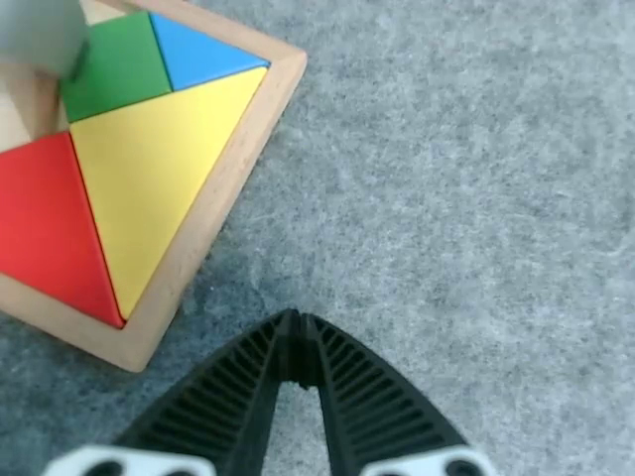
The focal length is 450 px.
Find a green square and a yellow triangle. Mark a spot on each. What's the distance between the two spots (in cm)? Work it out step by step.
Green square: pixel (122, 73), depth ≈ 15.1 cm
Yellow triangle: pixel (149, 154), depth ≈ 14.4 cm
Gap in the image plane ≈ 3.0 cm
Depth gap = 15.1 − 14.4 = 0.7 cm
Total distance = √(gap in the image plane² + depth gap²) = √(3.0² + 0.7²) = 3.1 cm
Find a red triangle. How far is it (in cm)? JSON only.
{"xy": [50, 240], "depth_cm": 13.6}
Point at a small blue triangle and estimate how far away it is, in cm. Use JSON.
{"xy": [196, 59], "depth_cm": 15.4}
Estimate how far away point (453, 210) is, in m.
0.154
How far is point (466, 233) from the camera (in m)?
0.152
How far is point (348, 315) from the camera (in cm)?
14.4
